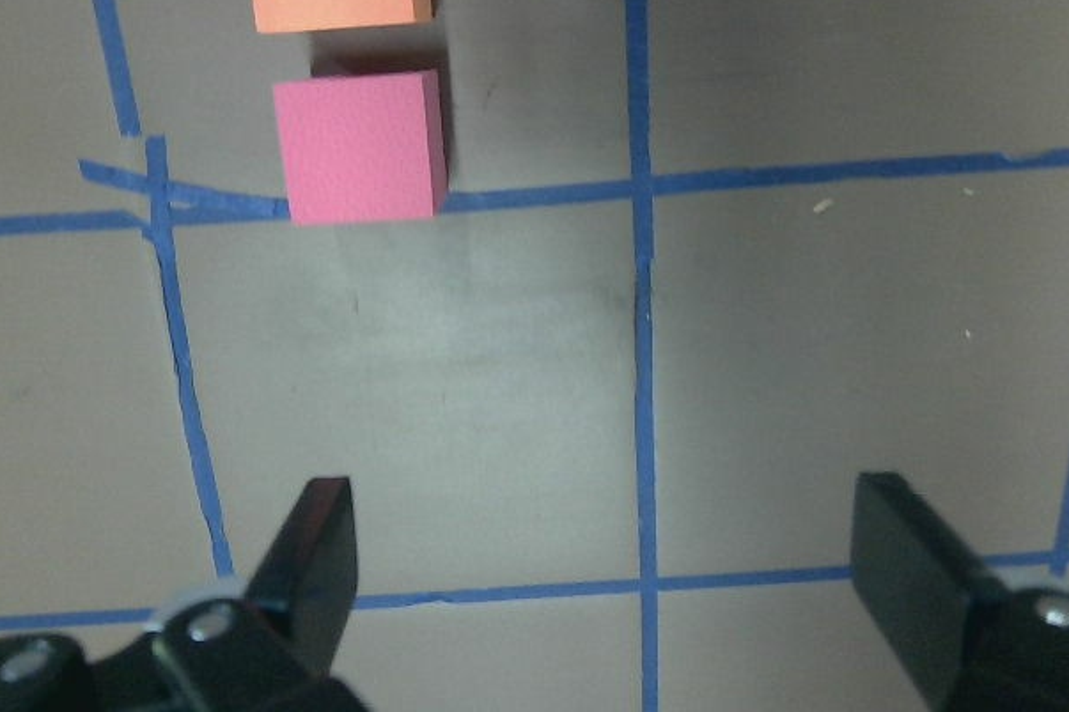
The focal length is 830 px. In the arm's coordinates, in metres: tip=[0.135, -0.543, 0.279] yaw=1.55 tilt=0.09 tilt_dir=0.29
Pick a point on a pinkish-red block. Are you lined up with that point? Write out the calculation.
Pinkish-red block: pixel (362, 137)
Going straight down, the gripper lands at: (564, 210)
Offset right in the picture: about -0.083 m
Offset up in the picture: about 0.044 m
Picture right, in the arm's axes = (cos(yaw), sin(yaw)) = (cos(1.55), sin(1.55)) = (0.021, 1.000)
Picture up, in the arm's axes = (-sin(yaw), cos(yaw)) = (-1.000, 0.021)
Move = offset right * picture right + offset up * picture up = -0.083 * (0.021, 1.000) + 0.044 * (-1.000, 0.021) = (-0.046, -0.082) m
Target = tip + move = (0.135, -0.543) + (-0.046, -0.082) = (0.089, -0.625) m
Distance to move = sqrt((-0.046)^2 + (-0.082)^2) = 0.094 m
Lined up (within 0.02 m)? 0.094 >= 0.02, so no
